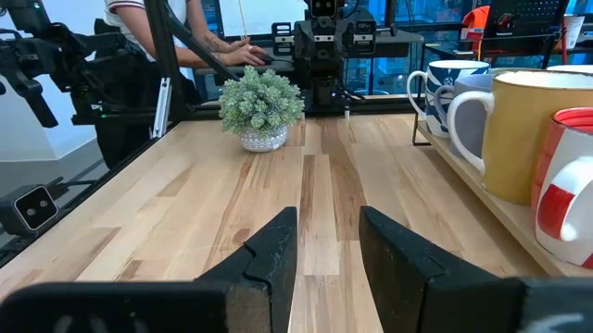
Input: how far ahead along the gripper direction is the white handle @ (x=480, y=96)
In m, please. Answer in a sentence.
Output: For the fingertips to be even with the white handle @ (x=480, y=96), the arm must advance 0.203m.
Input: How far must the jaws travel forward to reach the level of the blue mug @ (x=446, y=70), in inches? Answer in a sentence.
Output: Projected onto the approach axis, the distance from the fingertips to the blue mug @ (x=446, y=70) comes to 13.6in.
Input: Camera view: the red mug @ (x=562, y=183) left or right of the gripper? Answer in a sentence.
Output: With the gripper as reference, the red mug @ (x=562, y=183) sits to the right.
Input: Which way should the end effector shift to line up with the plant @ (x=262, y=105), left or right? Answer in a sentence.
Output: The lateral correction needed for the plant @ (x=262, y=105) is to the left.
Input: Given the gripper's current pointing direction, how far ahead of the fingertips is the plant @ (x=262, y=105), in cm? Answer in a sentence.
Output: Along the tool axis, the plant @ (x=262, y=105) sits beyond the tool tip by 38.8cm.
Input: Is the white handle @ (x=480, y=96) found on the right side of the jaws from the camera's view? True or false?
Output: true
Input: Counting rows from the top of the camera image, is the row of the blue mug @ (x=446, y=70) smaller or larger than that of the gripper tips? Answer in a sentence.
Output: The row number is smaller for the blue mug @ (x=446, y=70).
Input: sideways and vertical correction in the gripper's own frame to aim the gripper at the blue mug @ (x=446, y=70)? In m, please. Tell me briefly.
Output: The gripper should go 0.191m right and 0.034m up.
